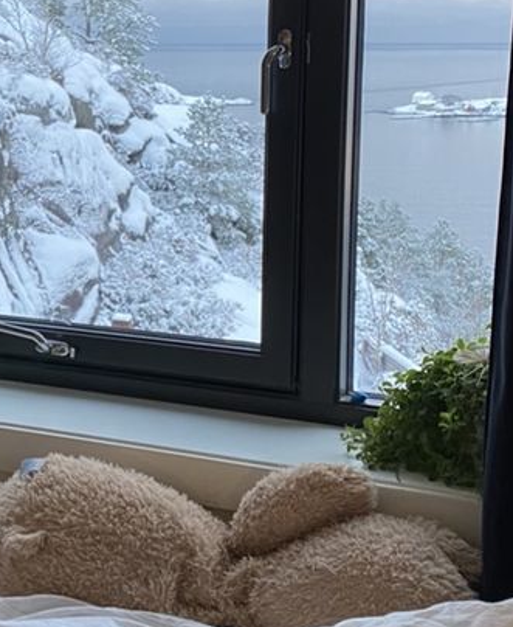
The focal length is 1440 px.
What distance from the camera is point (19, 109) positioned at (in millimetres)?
2447

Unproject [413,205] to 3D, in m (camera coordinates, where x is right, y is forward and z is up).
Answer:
(0.23, 2.19, 0.16)

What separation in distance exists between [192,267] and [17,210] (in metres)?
0.34

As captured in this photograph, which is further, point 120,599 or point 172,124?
point 172,124

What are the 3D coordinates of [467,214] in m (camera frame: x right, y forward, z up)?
(0.31, 2.16, 0.15)

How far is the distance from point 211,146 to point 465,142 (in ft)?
1.36

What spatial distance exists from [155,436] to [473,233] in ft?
1.85

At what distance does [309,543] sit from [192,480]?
25 centimetres

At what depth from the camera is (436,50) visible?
2147 mm

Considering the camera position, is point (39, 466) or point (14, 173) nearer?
point (39, 466)

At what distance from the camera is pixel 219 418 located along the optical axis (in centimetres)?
229

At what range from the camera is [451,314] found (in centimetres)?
220

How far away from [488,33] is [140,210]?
2.08 feet

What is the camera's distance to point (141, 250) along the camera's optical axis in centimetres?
239

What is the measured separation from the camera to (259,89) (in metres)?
2.25

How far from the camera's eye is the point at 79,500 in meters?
1.93

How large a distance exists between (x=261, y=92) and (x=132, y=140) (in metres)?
0.26

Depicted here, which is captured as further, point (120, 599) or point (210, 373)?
point (210, 373)

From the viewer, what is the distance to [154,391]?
7.82ft

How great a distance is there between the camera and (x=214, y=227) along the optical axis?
233 centimetres

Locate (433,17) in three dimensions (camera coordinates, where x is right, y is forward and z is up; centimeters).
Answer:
(26, 214, 43)
